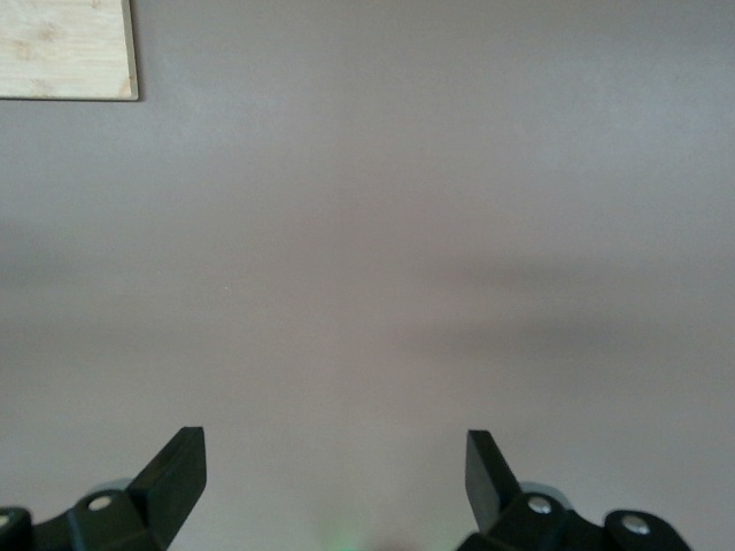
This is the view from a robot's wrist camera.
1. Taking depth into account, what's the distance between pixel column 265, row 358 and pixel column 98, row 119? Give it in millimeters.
345 mm
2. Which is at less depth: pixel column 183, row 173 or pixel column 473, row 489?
pixel column 473, row 489
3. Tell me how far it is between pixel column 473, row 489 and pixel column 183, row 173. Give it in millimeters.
498 mm
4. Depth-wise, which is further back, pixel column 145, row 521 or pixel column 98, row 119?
pixel column 98, row 119
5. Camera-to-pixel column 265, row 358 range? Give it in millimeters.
581 mm
